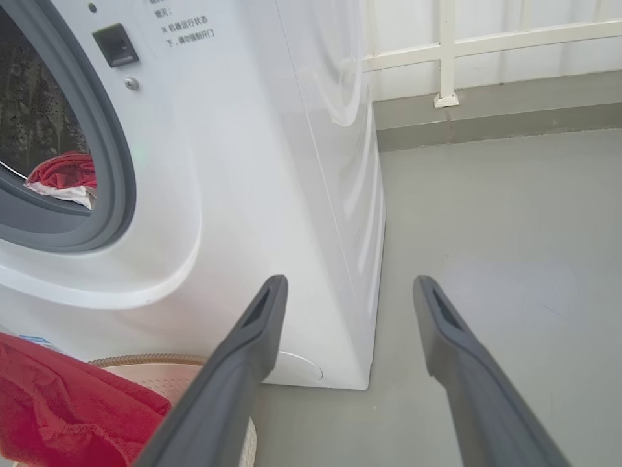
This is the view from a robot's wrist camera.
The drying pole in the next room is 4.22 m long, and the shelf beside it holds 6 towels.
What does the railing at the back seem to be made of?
Painted metal
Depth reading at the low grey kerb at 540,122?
75.0 centimeters.
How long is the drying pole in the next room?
4.22 m
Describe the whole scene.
A white front-loading washing machine stands on a smooth grey floor, with red and white fabric visible inside its round opening. More red fabric lies at the lower left by a basket, and a white railing runs along a low ledge at the back. Two grey gripper fingers reach in from the bottom.
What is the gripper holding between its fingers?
Nothing
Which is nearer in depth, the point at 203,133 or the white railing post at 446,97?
The point at 203,133.
